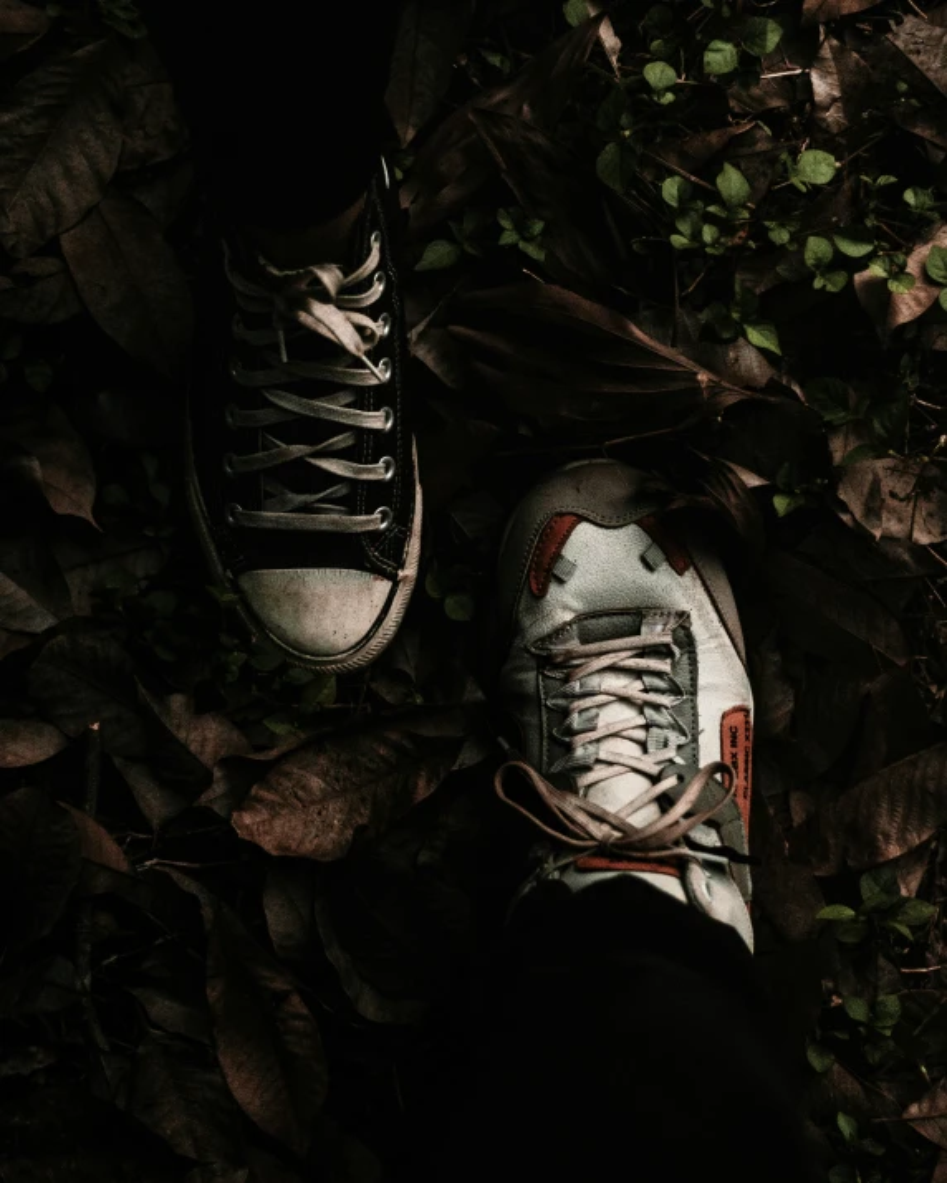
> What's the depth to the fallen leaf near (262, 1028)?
Around 76.7 cm
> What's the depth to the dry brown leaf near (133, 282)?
Around 78.3 cm
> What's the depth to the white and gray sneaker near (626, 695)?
Around 80.6 cm
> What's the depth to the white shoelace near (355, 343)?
Around 73.6 cm
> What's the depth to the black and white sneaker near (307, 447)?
Around 76.3 cm
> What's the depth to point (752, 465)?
Around 80.5 cm
